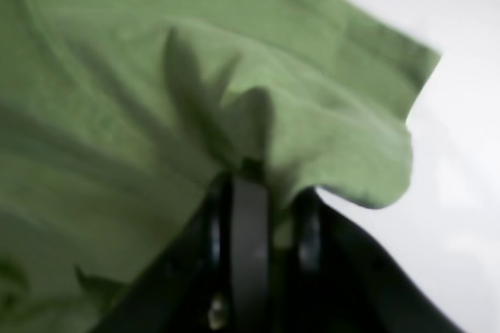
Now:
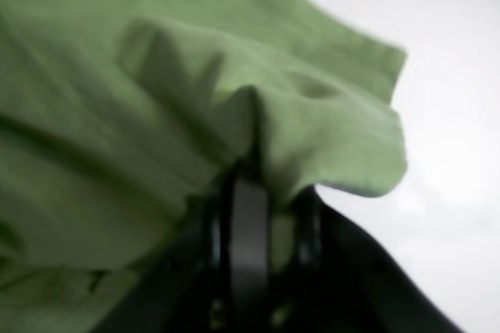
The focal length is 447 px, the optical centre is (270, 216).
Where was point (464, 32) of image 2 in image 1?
[482, 39]
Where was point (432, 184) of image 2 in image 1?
[455, 205]
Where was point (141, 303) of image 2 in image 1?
on the gripper
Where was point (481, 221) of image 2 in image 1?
out of view
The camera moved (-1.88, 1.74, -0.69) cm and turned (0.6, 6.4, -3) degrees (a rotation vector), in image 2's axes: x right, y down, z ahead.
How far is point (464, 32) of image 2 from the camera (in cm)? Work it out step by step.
Same point in image 1: (482, 39)
Lens distortion: small
Without the rotation = (482, 39) rotated by (-0.6, -6.4, 3) degrees = (431, 62)
Disparity in x = 431 - 464 = -33 px
Pixels from centre = 431 - 270 = 161 px
Depth = (focal length × move right - pixels from centre × move ahead) / disparity = (447 × (-1.88) - 161 × (-0.69)) / (-33) = (-840.36 - (-111.09)) / (-33) = -729.27 / (-33) = 22.1 cm
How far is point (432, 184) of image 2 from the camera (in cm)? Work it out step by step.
Same point in image 1: (455, 205)
Lens distortion: small
Without the rotation = (455, 205) rotated by (-0.6, -6.4, 3) degrees = (399, 218)
Disparity in y = 218 - 184 = 34 px
Pixels from centre = 218 - 216 = 2 px
Depth = (focal length × move down - pixels from centre × move ahead) / disparity = (447 × 1.74 - 2 × (-0.69)) / 34 = (777.78 - (-1.38)) / 34 = 779.16 / 34 = 22.9 cm
